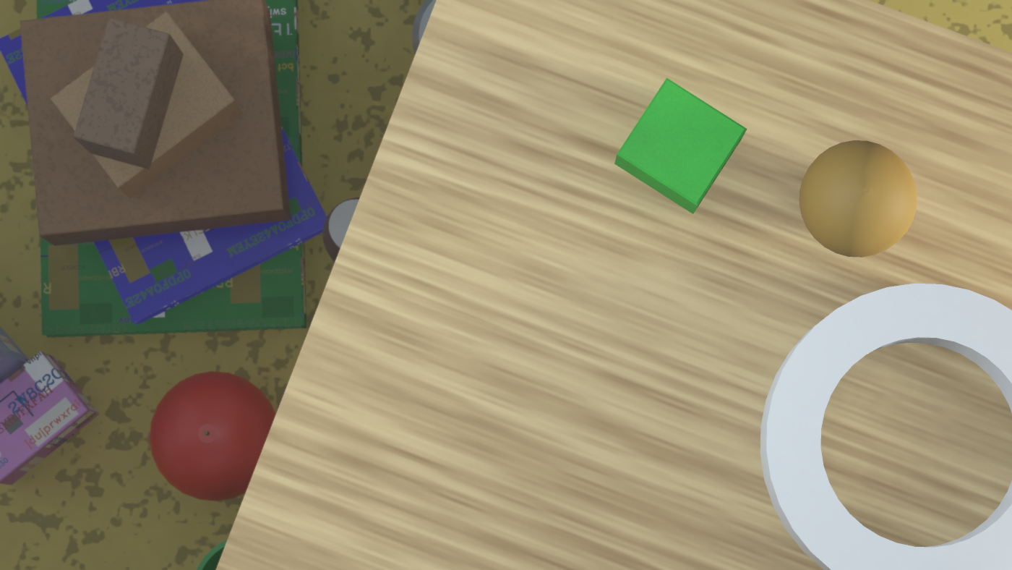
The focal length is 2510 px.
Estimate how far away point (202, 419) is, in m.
1.469
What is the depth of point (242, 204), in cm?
147.1
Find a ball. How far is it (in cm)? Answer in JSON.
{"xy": [858, 198], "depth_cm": 89.8}
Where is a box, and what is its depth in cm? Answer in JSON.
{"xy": [197, 183], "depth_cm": 147.2}
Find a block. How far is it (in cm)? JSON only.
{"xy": [679, 145], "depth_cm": 91.9}
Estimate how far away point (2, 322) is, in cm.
154.7
